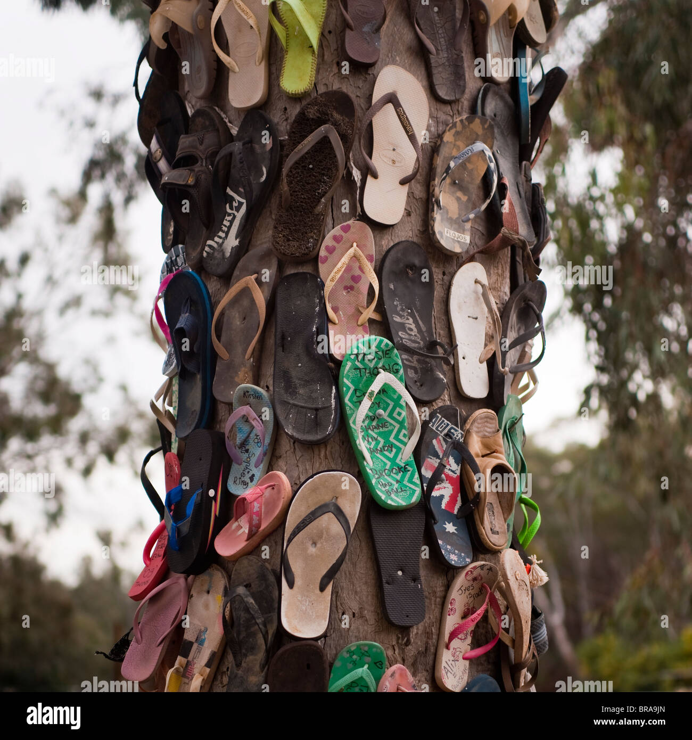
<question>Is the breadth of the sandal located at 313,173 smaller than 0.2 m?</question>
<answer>yes</answer>
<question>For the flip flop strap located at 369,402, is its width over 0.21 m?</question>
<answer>no</answer>
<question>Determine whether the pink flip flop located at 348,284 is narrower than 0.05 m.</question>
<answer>no</answer>
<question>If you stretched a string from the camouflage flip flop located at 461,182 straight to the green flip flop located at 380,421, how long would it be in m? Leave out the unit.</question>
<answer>0.44</answer>
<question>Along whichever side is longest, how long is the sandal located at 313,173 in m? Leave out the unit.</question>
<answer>0.28</answer>
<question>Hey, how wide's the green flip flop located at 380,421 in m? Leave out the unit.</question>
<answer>0.11</answer>
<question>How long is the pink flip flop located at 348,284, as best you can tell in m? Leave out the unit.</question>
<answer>0.22</answer>
